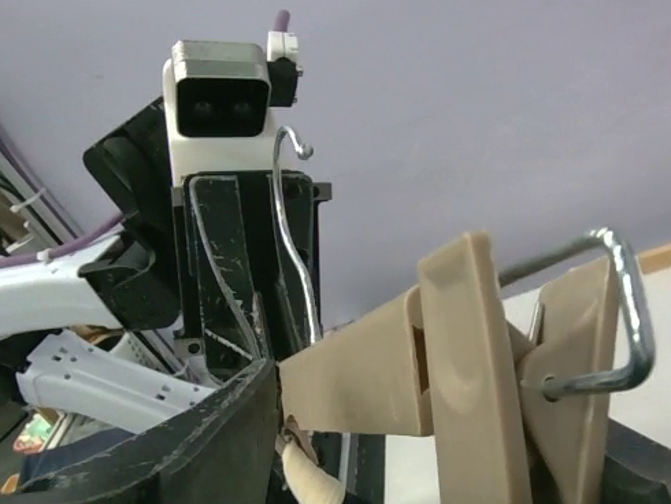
The distance from the fingertips to the metal hook at (577, 384) is 7.9 cm.
